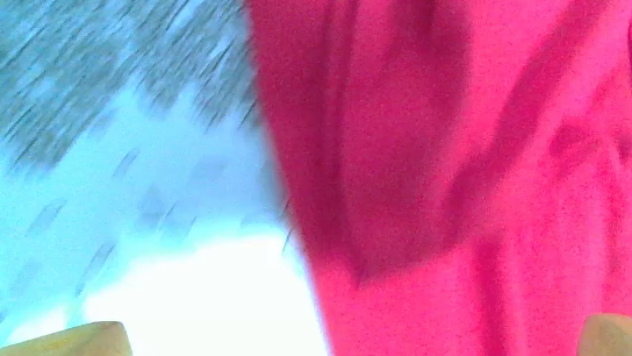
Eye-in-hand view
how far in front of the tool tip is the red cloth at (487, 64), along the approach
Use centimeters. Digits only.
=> 7.6
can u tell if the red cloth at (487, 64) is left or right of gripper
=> right
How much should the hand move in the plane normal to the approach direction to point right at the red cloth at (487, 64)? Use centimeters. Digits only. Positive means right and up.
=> (4.3, 4.0)
